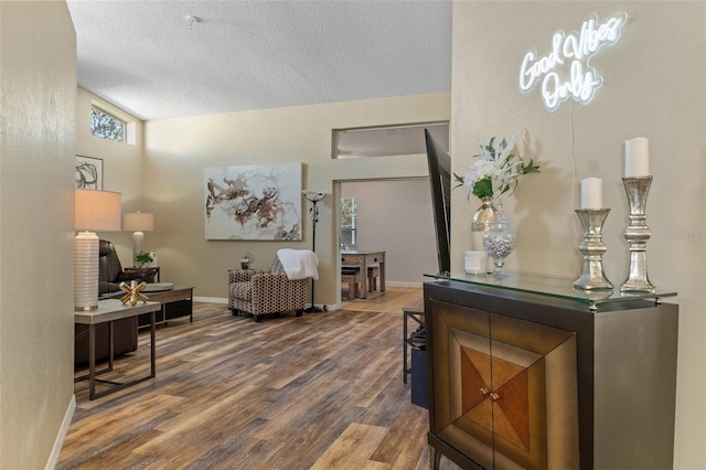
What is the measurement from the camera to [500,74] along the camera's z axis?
2.10 m

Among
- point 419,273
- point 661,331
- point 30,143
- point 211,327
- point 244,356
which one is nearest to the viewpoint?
point 661,331

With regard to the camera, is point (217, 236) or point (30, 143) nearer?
point (30, 143)

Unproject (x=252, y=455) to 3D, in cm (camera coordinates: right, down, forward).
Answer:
(-49, 107, 214)

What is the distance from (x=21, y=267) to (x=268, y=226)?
5.31 m

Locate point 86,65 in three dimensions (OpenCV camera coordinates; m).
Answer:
(-3.26, -2.07, 5.39)

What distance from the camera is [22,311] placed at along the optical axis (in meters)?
1.51

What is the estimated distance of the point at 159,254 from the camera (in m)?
7.46

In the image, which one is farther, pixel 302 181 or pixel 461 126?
pixel 302 181

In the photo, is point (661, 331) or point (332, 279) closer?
point (661, 331)

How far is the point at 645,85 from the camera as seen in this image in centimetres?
160

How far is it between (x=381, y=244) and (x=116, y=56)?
6.19m

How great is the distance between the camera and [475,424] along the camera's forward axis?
165cm

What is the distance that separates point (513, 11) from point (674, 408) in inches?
68.6

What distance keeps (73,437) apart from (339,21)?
12.7 feet

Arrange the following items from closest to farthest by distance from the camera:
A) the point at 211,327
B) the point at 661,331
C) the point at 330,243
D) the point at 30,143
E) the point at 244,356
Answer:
the point at 661,331 → the point at 30,143 → the point at 244,356 → the point at 211,327 → the point at 330,243

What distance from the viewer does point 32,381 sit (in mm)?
1656

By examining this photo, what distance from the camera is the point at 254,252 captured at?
6.92 m

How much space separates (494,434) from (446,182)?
55.6 inches

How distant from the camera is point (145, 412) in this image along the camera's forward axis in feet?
8.73

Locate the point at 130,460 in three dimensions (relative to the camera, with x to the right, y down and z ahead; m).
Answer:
(-1.04, 1.06, 2.06)

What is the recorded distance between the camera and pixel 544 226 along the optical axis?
1919mm

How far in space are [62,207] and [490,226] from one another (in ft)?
6.78
